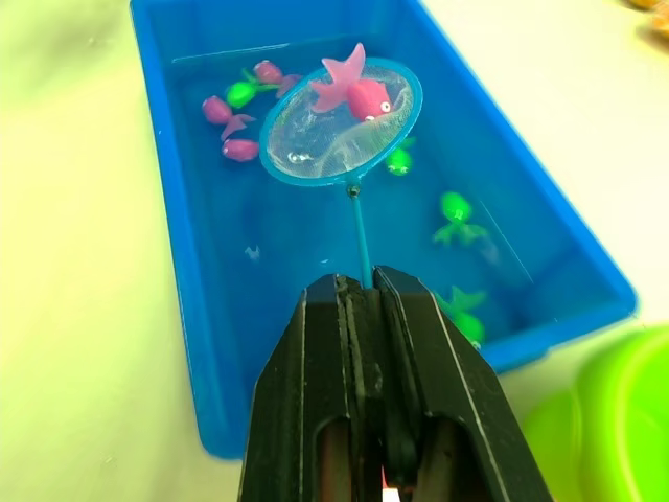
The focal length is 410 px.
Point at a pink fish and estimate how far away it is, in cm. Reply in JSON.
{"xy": [355, 92], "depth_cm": 18.8}
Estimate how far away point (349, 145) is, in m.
0.184
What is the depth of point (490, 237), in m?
0.238
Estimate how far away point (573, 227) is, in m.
0.191
